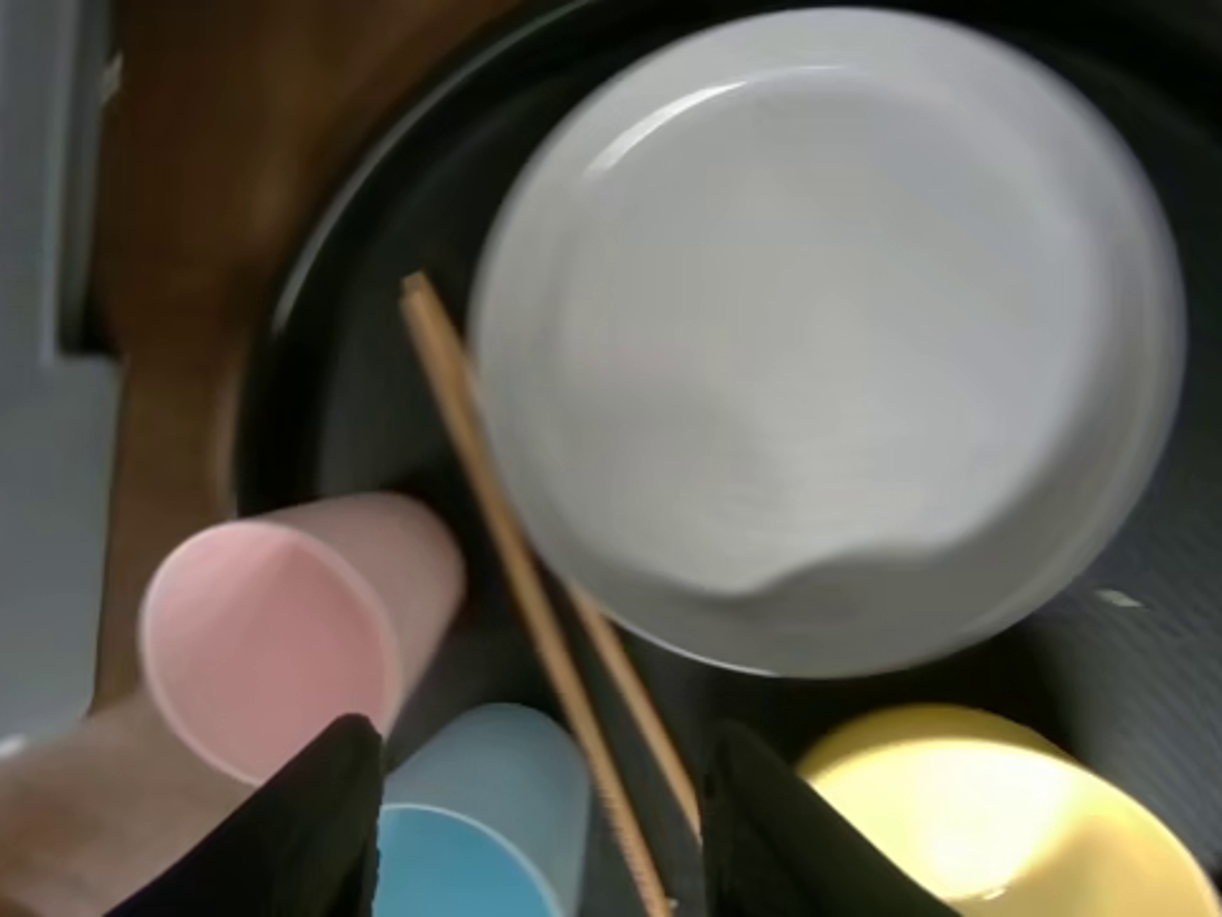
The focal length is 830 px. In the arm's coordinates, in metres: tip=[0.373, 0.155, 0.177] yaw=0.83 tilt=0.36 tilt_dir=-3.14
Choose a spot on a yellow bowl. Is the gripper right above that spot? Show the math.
Yellow bowl: pixel (1004, 826)
Where the gripper would land: (675, 475)
Error right in the image ~ 0.106 m
Error up in the image ~ -0.107 m
Image right, in the arm's axes = (cos(yaw), sin(yaw)) = (cos(0.83), sin(0.83)) = (0.675, 0.738)
Image up, in the arm's axes = (-sin(yaw), cos(yaw)) = (-0.738, 0.675)
Move = error right * image right + error up * image up = 0.106 * (0.675, 0.738) + (-0.107) * (-0.738, 0.675) = (0.151, 0.006) m
Goal = tip + move = (0.373, 0.155) + (0.151, 0.006) = (0.524, 0.161) m
Length of the move = sqrt(0.151**2 + 0.006**2) = 0.151 m
Lined up (within 0.02 m)? 0.151 >= 0.02, so no
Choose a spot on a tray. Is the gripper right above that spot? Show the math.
Tray: pixel (1179, 671)
Where the gripper would land: (675, 475)
Error right in the image ~ 0.148 m
Error up in the image ~ -0.050 m
Image right, in the arm's axes = (cos(yaw), sin(yaw)) = (cos(0.83), sin(0.83)) = (0.675, 0.738)
Image up, in the arm's axes = (-sin(yaw), cos(yaw)) = (-0.738, 0.675)
Move = error right * image right + error up * image up = 0.148 * (0.675, 0.738) + (-0.050) * (-0.738, 0.675) = (0.137, 0.075) m
Goal = tip + move = (0.373, 0.155) + (0.137, 0.075) = (0.510, 0.230) m
Length of the move = sqrt(0.137**2 + 0.075**2) = 0.156 m
Lined up (within 0.02 m)? 0.156 >= 0.02, so no
